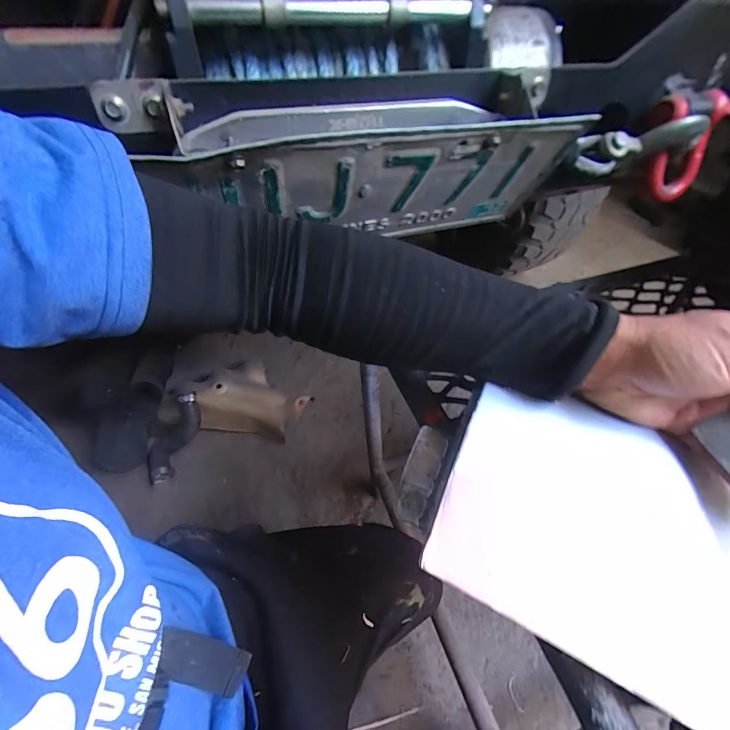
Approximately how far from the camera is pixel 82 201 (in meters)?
0.176

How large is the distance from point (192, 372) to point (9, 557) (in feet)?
3.229

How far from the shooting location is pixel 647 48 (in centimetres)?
36.7

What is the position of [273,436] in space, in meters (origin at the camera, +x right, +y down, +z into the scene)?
(-0.214, 0.168, 0.876)

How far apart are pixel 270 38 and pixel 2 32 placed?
200 millimetres

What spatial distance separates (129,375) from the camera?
2.914 ft

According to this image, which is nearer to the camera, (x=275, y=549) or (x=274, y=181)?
(x=274, y=181)

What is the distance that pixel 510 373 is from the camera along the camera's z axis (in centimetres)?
25.2

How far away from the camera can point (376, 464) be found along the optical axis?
69.3 centimetres

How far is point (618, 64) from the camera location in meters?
0.370

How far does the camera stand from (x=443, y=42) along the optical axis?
341 mm

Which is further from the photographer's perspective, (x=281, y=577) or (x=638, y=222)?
(x=638, y=222)

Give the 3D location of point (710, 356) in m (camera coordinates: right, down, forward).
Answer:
(0.185, -0.005, 0.199)

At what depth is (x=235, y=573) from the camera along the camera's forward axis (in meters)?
0.424

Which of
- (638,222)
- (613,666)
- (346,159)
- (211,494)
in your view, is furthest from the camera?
(638,222)

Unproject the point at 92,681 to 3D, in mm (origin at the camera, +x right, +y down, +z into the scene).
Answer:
(-148, 171, 202)

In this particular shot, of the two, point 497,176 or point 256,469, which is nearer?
point 497,176

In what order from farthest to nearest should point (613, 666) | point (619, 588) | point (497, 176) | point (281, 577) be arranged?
1. point (281, 577)
2. point (497, 176)
3. point (619, 588)
4. point (613, 666)

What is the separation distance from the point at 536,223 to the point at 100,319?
1.078 meters

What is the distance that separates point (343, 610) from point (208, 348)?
0.953m

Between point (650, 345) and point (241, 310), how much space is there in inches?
9.64

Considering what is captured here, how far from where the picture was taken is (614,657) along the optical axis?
0.609 feet

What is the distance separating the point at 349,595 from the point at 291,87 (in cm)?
50.9
